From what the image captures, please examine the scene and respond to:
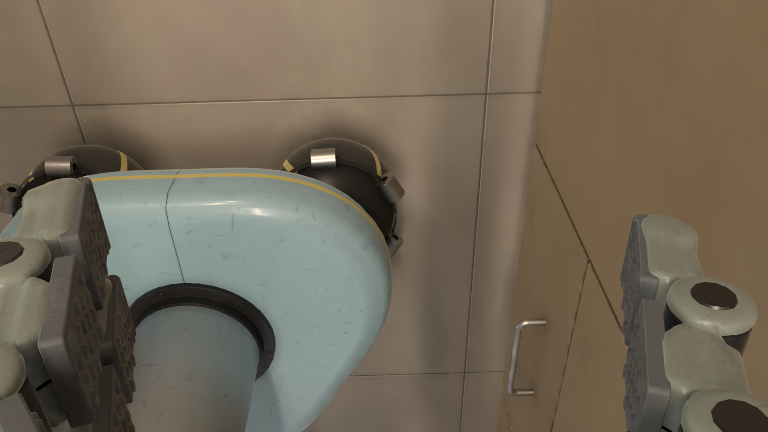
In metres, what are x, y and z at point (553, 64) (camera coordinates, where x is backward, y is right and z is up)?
(-0.740, 0.202, 0.181)

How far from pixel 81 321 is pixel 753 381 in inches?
14.60

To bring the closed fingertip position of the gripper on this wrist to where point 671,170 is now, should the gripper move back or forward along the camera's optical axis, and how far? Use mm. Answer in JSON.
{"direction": "forward", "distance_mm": 301}

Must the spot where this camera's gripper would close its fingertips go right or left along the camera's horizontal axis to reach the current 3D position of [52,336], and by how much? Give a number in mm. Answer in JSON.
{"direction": "left", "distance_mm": 45}

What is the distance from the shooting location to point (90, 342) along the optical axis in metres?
0.103

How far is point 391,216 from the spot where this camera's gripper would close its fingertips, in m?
0.713

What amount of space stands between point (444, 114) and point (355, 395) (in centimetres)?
64.9

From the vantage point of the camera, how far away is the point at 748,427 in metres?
0.087

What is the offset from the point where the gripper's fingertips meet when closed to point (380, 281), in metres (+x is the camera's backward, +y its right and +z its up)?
(-0.622, -0.001, -0.072)

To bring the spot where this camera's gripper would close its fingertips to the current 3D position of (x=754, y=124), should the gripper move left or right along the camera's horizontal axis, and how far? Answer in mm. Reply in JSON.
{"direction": "right", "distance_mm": 210}

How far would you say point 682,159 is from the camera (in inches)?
16.92

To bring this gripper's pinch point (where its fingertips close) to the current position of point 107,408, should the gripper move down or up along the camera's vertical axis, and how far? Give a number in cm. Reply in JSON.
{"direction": "down", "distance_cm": 2.6}

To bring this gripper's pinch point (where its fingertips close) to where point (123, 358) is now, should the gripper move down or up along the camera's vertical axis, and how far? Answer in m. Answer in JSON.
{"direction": "down", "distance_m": 0.021}

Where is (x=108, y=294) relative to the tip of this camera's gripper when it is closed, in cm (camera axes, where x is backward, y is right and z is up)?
(0.5, -5.9, -0.9)

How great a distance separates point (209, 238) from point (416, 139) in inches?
14.34

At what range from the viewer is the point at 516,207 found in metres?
1.016

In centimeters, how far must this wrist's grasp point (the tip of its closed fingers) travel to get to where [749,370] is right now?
31.1

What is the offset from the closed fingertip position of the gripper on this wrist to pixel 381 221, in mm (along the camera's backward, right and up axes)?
(-694, 0, 1)

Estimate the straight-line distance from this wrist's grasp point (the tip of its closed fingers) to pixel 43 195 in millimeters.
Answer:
70

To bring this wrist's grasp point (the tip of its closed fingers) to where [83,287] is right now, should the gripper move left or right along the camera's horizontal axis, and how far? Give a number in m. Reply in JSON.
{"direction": "left", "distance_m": 0.050}
